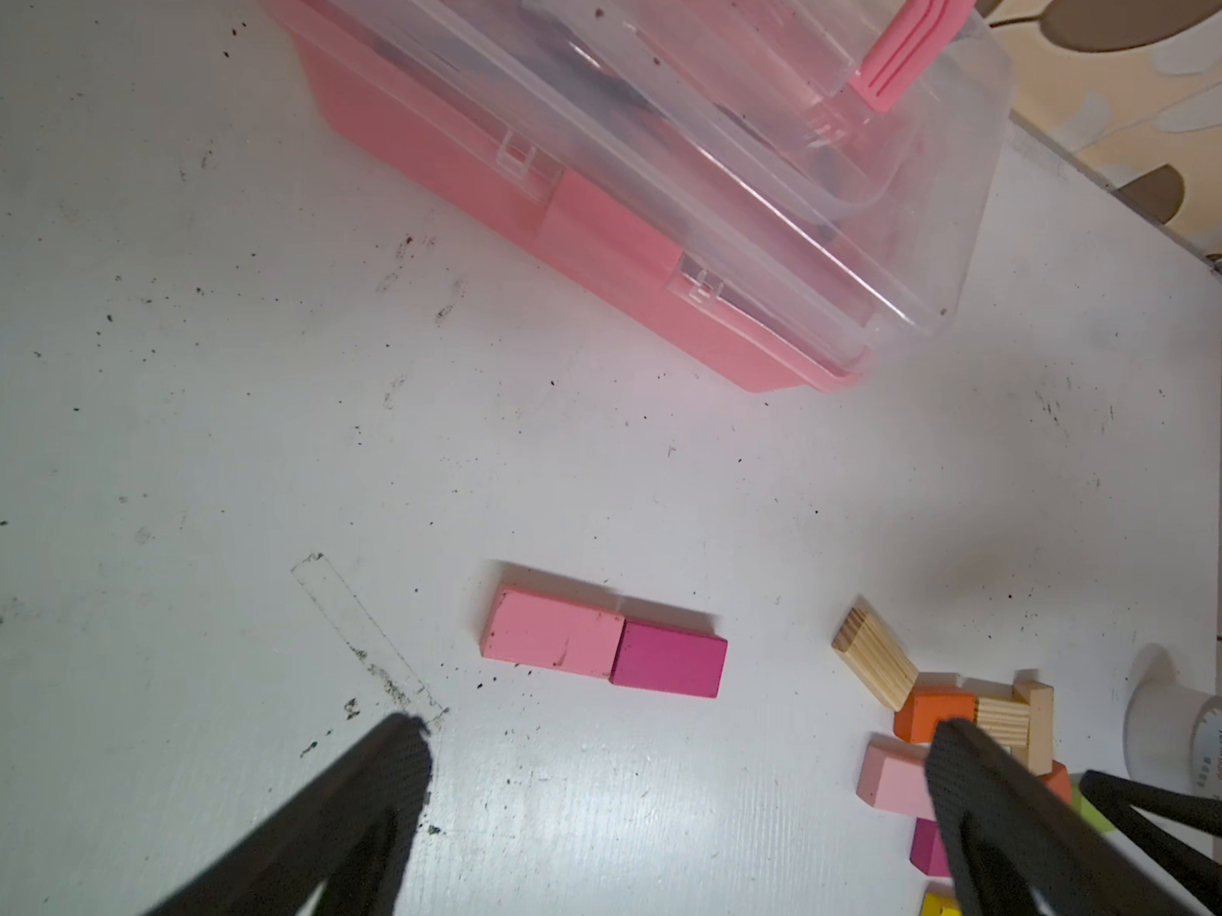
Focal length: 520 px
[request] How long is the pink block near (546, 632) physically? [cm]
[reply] 6.0 centimeters
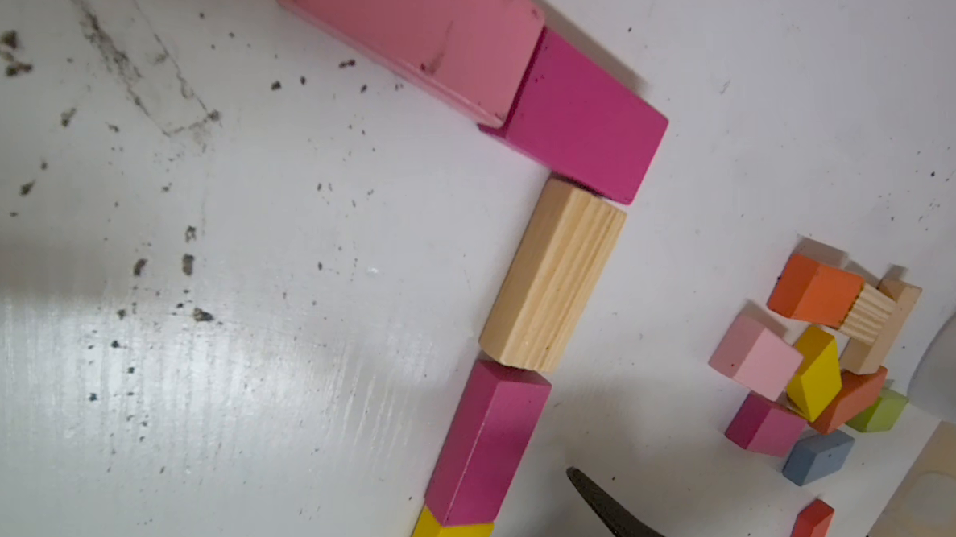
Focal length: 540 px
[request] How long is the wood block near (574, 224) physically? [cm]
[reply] 6.0 centimeters
